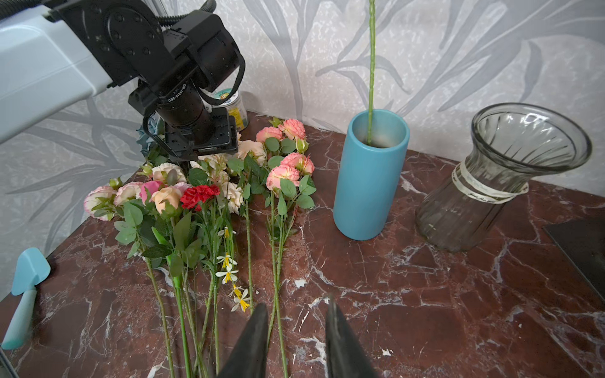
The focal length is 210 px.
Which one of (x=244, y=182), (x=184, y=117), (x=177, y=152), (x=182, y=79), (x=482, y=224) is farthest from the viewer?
(x=244, y=182)

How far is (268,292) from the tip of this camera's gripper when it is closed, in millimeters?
312

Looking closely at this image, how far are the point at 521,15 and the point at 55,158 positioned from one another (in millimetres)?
927

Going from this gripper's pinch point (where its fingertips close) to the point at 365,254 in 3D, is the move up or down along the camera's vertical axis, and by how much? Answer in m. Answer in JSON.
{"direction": "down", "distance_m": 0.060}

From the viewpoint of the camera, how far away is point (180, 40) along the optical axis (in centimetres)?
23.6

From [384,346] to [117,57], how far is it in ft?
1.506

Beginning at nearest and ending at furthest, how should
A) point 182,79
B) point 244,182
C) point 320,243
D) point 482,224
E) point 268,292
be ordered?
point 182,79 < point 482,224 < point 268,292 < point 320,243 < point 244,182

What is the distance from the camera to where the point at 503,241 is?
0.374 m

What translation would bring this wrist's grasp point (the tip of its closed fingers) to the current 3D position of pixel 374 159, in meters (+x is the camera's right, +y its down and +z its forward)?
(0.092, -0.084, 0.153)

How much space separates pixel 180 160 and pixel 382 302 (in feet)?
1.341

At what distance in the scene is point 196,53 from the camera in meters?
0.249

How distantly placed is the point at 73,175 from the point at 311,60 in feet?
2.132

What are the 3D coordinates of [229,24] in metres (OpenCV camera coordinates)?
(-0.163, -0.385, 0.527)

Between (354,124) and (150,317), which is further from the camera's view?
(150,317)

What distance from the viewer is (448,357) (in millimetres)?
301

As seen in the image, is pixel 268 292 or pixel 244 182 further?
pixel 244 182

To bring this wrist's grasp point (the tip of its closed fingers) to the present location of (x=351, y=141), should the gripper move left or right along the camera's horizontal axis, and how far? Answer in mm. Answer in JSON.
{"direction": "right", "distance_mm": 67}

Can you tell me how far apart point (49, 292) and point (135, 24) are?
1.798 ft

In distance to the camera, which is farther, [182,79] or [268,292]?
[268,292]

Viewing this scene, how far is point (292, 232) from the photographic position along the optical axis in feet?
1.423

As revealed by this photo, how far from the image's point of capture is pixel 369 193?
292 millimetres

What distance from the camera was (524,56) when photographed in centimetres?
33.3

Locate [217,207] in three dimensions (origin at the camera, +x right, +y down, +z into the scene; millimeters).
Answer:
(-159, 32, 437)

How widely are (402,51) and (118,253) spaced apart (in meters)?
0.701

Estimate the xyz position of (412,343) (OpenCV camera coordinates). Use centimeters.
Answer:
(17.4, 21.2, 31.5)

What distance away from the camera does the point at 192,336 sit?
356 millimetres

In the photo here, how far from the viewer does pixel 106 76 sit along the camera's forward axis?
7.56 inches
